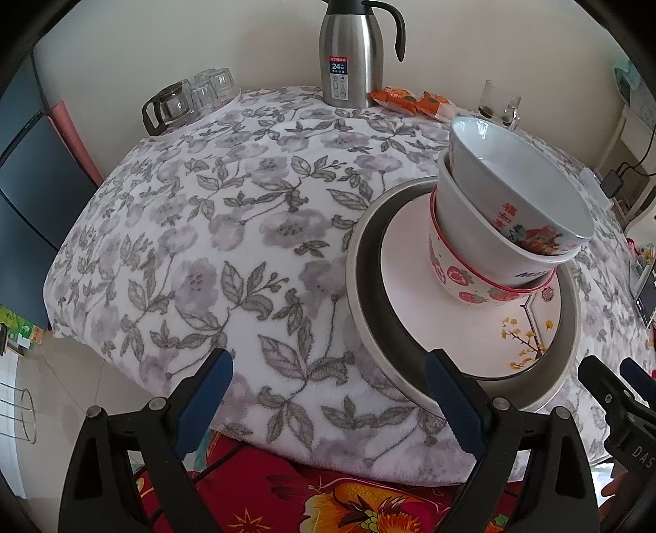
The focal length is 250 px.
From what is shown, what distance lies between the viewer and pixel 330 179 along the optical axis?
31.5 centimetres

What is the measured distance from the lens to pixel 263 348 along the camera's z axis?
0.723ft

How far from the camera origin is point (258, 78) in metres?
0.50

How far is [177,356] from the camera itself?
0.22 meters

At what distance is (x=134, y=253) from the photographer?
28.5 cm

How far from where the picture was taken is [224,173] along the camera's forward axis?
0.34 meters

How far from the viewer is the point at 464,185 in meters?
0.11

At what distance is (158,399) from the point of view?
6.6cm

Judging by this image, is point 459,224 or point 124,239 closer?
point 459,224

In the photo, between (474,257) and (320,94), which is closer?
(474,257)

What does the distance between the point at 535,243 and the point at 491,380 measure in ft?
0.32

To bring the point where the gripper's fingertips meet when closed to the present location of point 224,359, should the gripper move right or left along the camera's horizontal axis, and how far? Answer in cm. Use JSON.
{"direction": "left", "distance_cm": 4.5}

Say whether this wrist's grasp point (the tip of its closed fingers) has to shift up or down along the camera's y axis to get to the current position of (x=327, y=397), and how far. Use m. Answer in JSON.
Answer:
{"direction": "down", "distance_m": 0.062}

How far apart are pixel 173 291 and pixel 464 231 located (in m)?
0.29

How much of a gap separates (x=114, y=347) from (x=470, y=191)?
1.248ft

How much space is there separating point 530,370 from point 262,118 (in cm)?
56.5

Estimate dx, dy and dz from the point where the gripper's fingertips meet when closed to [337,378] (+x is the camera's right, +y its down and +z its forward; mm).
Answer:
(9, 48, 74)

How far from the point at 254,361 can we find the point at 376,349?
11.7cm

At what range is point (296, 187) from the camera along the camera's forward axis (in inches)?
12.27

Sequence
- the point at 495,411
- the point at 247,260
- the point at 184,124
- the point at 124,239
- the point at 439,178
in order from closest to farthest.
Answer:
the point at 495,411, the point at 439,178, the point at 247,260, the point at 124,239, the point at 184,124

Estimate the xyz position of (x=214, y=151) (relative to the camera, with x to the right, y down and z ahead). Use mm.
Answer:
(-203, -236, 378)

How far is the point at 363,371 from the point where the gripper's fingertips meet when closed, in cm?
9.1

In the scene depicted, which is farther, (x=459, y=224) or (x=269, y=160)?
(x=269, y=160)

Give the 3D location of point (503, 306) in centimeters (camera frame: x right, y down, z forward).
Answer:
(15.7, 2.1, 18.3)

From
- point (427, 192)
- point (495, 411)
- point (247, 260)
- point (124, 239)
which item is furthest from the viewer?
point (124, 239)

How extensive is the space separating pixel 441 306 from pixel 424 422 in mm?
100

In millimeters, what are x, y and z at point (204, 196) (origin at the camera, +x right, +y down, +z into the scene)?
(-178, -124, 321)
